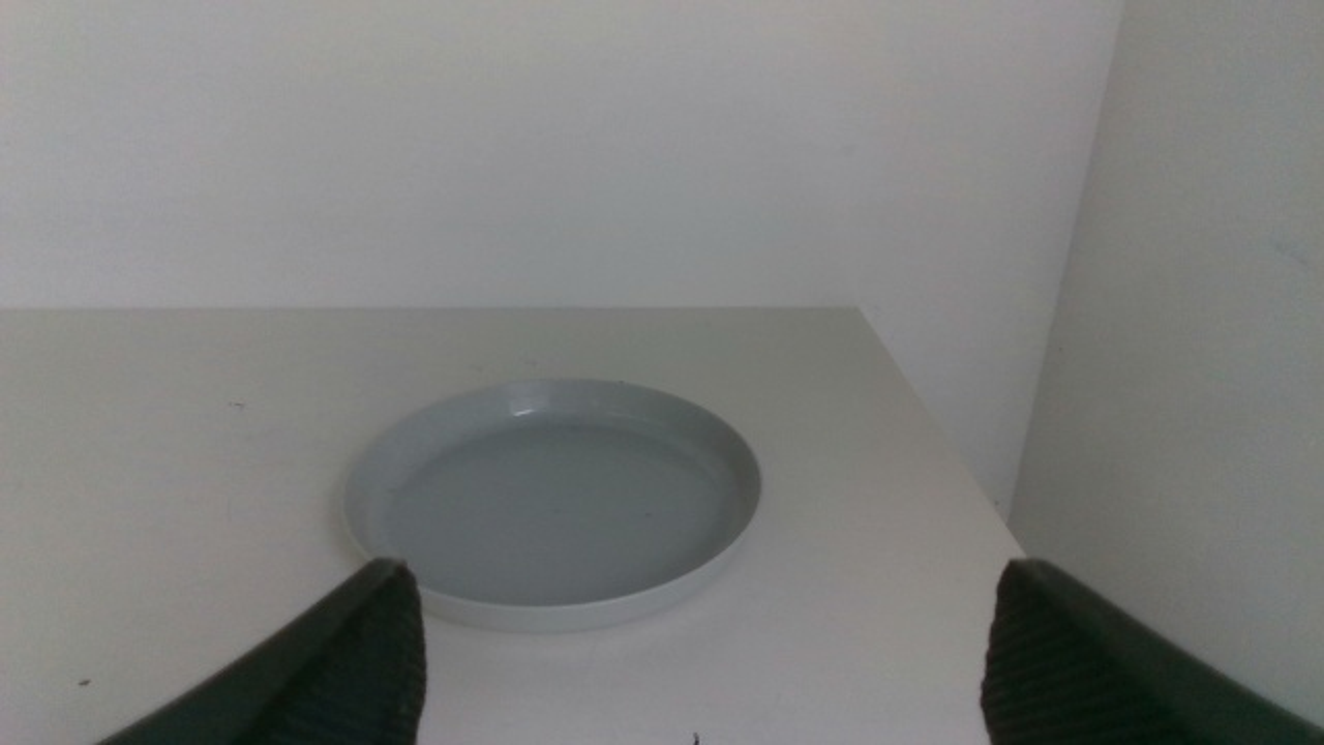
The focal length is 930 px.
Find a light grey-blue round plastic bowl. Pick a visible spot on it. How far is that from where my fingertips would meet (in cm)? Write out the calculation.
Where the fingertips would meet: at (705, 629), depth ≈ 11.9 cm
Light grey-blue round plastic bowl: at (559, 493), depth ≈ 44.0 cm
Forward = object depth − fingertip depth = 44.0 − 11.9 = 32.1 cm
Right of the fingertips ≈ -4.9 cm
Down from the fingertips ≈ 2.3 cm
Distance = √(forward² + right² + down²) = √(32.1² + (-4.9)² + 2.3²) = 32.6 cm
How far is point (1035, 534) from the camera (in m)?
0.703
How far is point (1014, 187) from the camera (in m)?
0.627
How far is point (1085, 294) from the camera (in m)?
0.631
